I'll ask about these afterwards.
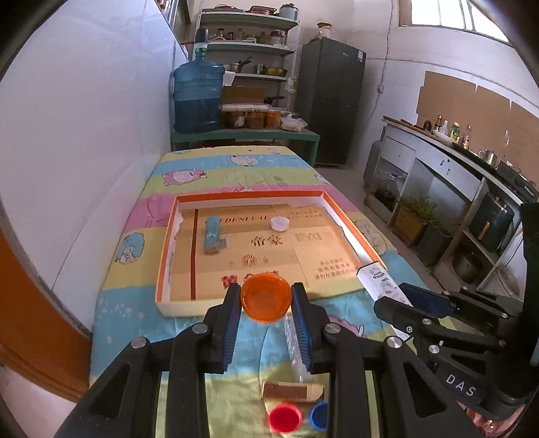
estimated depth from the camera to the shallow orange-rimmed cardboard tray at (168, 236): 11 inches
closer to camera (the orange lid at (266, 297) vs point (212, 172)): the orange lid at (266, 297)
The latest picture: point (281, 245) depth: 13 inches
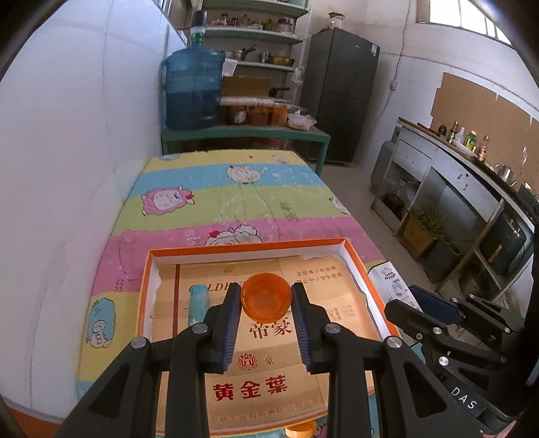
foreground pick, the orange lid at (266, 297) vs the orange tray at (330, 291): the orange lid
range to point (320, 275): 12 inches
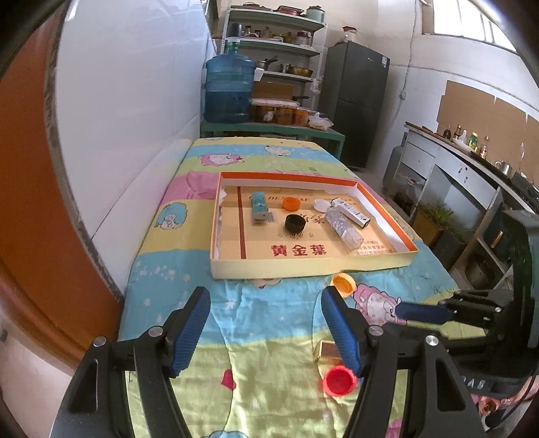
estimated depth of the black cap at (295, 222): 12 inches
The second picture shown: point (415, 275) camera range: 40 inches
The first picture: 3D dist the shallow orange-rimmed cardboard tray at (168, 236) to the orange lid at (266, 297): 9 inches
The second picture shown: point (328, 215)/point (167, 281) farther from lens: point (328, 215)
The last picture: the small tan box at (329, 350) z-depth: 6 inches
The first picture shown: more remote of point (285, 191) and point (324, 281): point (285, 191)
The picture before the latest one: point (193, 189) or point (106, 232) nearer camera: point (106, 232)
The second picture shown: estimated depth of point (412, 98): 49 inches
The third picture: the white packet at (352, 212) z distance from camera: 14 inches
